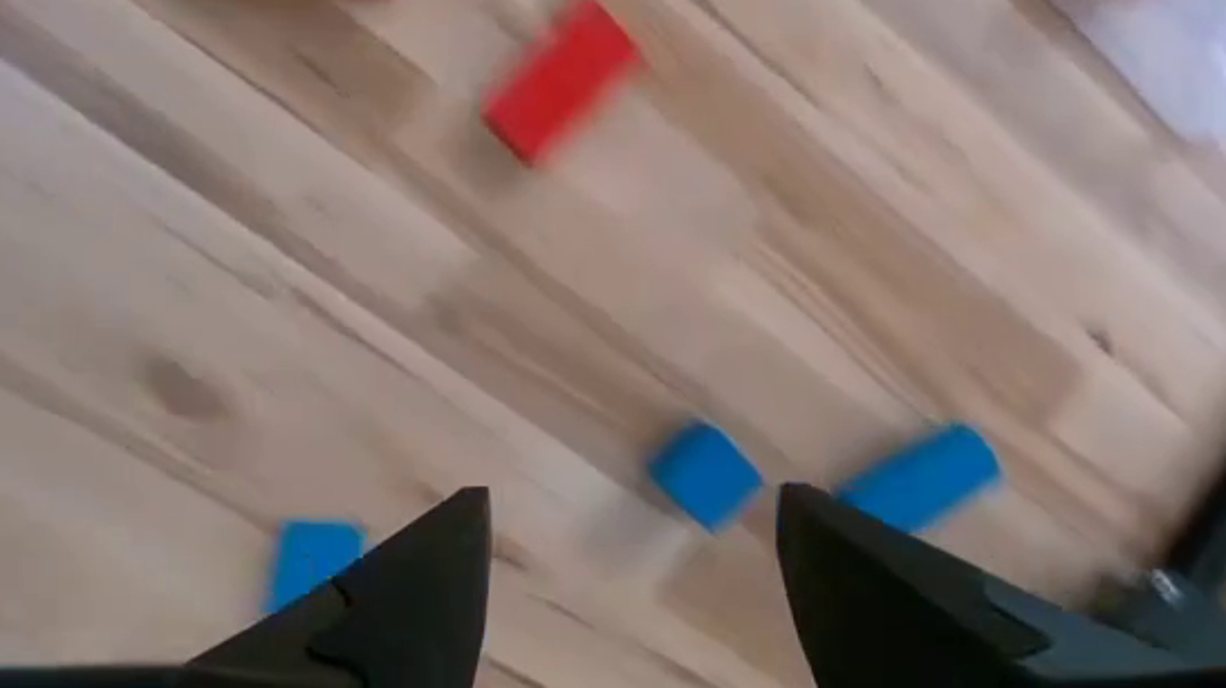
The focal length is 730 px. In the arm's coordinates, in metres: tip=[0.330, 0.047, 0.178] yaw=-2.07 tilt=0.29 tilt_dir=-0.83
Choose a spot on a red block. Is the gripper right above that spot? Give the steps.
Red block: at (563, 81)
Going straight down, the gripper lands at: (556, 392)
Gap right in the picture: about 0.002 m
Gap up in the picture: about 0.118 m
Picture right, in the arm's axes = (cos(yaw), sin(yaw)) = (cos(-2.07), sin(-2.07)) = (-0.479, -0.878)
Picture up, in the arm's axes = (-sin(yaw), cos(yaw)) = (0.878, -0.479)
Move = gap right * picture right + gap up * picture up = 0.002 * (-0.479, -0.878) + 0.118 * (0.878, -0.479) = (0.103, -0.058) m
New position = tip + move = (0.330, 0.047) + (0.103, -0.058) = (0.433, -0.011) m
Length of the move = sqrt(0.103^2 + (-0.058)^2) = 0.118 m
Lined up (within 0.02 m)? 0.118 >= 0.02, so no
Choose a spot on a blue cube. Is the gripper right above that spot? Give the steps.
Blue cube: at (702, 469)
Going straight down, the gripper lands at: (556, 392)
Gap right in the picture: about 0.058 m
Gap up in the picture: about -0.030 m
Picture right, in the arm's axes = (cos(yaw), sin(yaw)) = (cos(-2.07), sin(-2.07)) = (-0.479, -0.878)
Picture up, in the arm's axes = (-sin(yaw), cos(yaw)) = (0.878, -0.479)
Move = gap right * picture right + gap up * picture up = 0.058 * (-0.479, -0.878) + (-0.030) * (0.878, -0.479) = (-0.054, -0.037) m
New position = tip + move = (0.330, 0.047) + (-0.054, -0.037) = (0.276, 0.010) m
Length of the move = sqrt((-0.054)^2 + (-0.037)^2) = 0.065 m
Lined up (within 0.02 m)? 0.065 >= 0.02, so no
